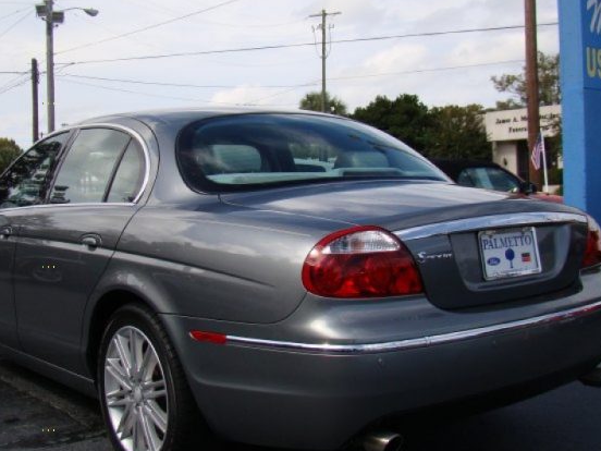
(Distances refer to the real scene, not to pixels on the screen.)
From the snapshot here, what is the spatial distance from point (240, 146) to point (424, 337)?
4.39 ft

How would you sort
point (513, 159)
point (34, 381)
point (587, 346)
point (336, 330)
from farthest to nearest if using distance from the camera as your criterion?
point (513, 159) → point (34, 381) → point (587, 346) → point (336, 330)

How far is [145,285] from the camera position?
10.1 ft

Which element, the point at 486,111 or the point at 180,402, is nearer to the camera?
the point at 180,402

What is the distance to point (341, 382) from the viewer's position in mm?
2537

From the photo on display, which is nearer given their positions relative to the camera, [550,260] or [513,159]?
[550,260]

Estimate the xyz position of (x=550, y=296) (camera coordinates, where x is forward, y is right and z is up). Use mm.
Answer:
(3085, 949, -271)

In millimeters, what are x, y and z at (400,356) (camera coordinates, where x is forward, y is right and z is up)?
(2564, 316, -418)

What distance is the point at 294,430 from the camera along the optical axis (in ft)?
8.77

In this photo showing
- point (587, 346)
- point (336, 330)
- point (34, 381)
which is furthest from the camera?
point (34, 381)

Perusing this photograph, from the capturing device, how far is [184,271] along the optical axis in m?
2.95

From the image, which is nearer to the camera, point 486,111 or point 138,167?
point 138,167

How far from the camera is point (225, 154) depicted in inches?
136

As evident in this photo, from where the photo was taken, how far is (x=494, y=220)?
2.94 m

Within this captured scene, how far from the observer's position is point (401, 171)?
3781 mm

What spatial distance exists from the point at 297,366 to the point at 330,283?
29cm

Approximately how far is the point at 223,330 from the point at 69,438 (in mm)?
1342

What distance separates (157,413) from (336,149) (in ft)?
4.81

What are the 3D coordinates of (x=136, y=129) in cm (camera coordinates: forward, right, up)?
(366, -76, 45)

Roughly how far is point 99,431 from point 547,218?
7.37 feet

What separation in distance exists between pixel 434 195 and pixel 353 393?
0.97 meters

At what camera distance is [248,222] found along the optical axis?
113 inches

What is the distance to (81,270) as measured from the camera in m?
3.50
